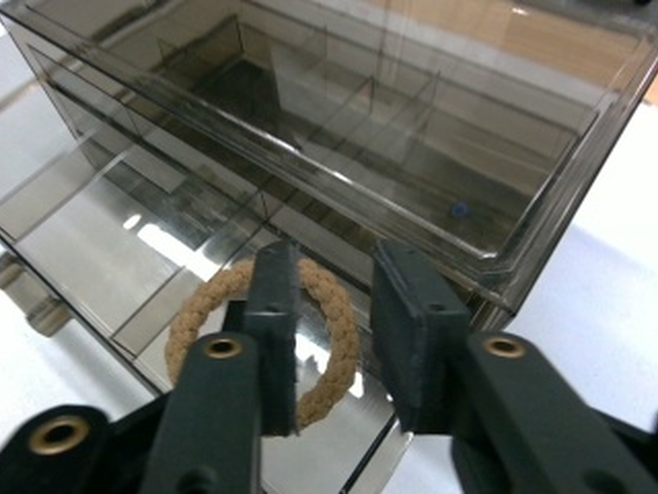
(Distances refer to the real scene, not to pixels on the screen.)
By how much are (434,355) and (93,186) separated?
0.824 ft

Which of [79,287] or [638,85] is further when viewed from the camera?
[79,287]

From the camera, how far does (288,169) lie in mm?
126

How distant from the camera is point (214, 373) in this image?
0.063m

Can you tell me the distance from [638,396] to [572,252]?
0.235 ft

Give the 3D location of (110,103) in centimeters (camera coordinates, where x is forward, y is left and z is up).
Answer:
(17.8, 9.1, 5.9)

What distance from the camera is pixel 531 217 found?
4.65 inches

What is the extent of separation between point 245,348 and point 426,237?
0.057 meters

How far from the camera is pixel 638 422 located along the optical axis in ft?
0.627

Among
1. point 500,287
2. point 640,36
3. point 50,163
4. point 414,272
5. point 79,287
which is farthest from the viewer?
point 50,163

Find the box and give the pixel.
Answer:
[354, 132]

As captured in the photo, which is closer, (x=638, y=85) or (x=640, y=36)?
(x=638, y=85)

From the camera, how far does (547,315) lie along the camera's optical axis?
21.6cm

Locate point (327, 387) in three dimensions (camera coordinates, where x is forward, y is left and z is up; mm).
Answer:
(103, 0, -33)

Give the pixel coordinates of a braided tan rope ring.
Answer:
(342, 336)

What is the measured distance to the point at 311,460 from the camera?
18.1 centimetres

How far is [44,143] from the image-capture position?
0.775 feet

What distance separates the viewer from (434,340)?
7.4 centimetres

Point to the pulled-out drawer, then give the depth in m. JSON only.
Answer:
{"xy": [97, 237], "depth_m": 0.240}
